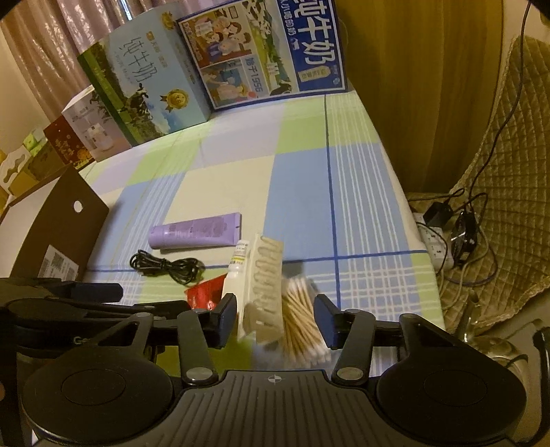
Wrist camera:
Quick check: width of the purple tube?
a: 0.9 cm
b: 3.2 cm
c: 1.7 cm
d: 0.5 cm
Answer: b
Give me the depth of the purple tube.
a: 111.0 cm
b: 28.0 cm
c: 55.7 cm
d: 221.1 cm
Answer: b
